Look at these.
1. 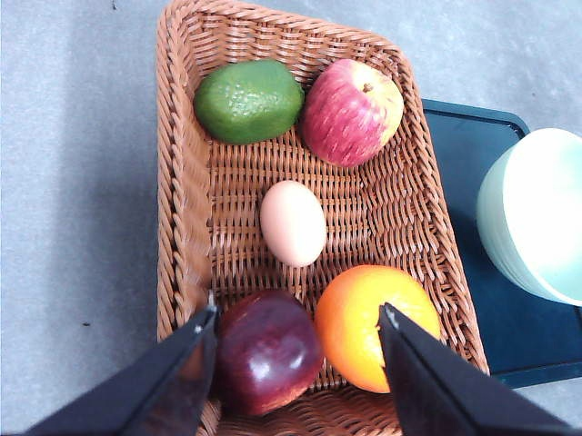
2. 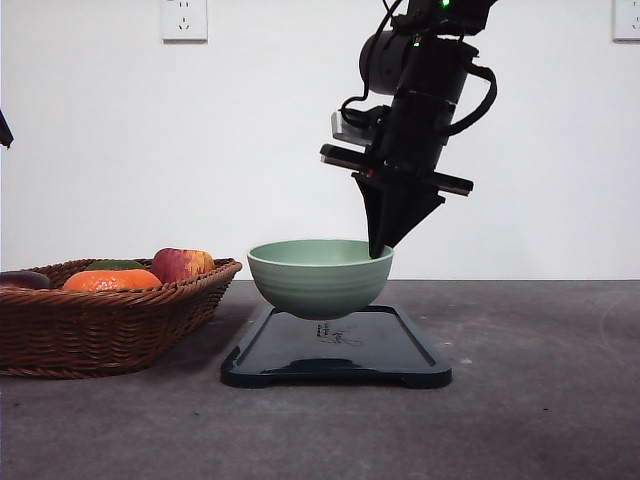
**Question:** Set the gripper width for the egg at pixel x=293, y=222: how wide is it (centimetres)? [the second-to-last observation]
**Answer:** 4.4 cm

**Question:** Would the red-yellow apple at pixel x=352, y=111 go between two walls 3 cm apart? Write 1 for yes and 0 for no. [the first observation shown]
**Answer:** 0

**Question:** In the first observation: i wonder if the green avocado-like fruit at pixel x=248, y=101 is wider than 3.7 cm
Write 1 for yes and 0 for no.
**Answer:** 1

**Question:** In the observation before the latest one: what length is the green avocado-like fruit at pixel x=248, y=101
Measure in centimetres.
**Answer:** 7.7 cm

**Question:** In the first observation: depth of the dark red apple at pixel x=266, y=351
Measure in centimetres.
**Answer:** 21.1 cm

